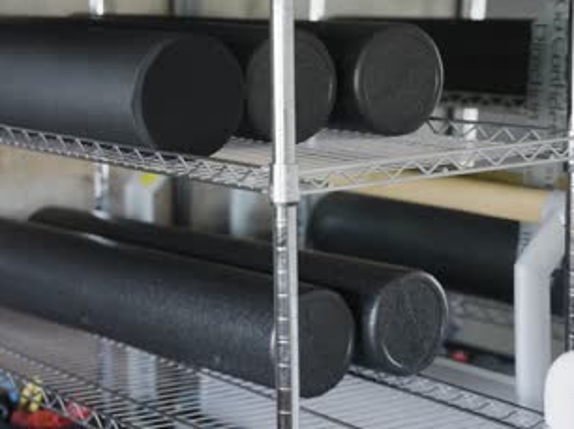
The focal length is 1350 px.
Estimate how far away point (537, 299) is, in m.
2.135
